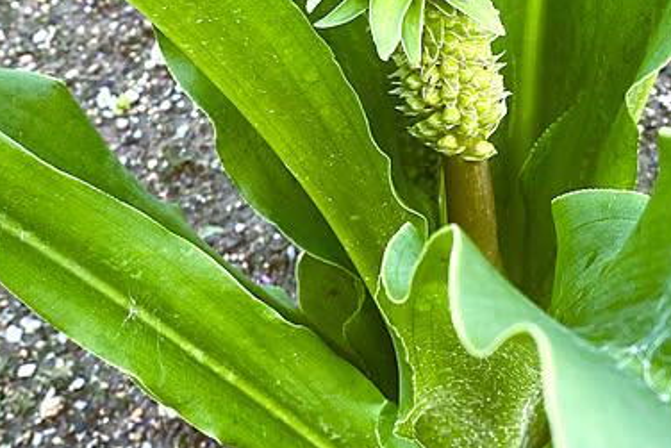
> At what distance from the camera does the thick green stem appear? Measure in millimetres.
551
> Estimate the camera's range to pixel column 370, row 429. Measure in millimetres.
543
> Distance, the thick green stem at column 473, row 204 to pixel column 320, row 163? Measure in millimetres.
62
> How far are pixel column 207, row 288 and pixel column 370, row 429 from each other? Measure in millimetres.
77
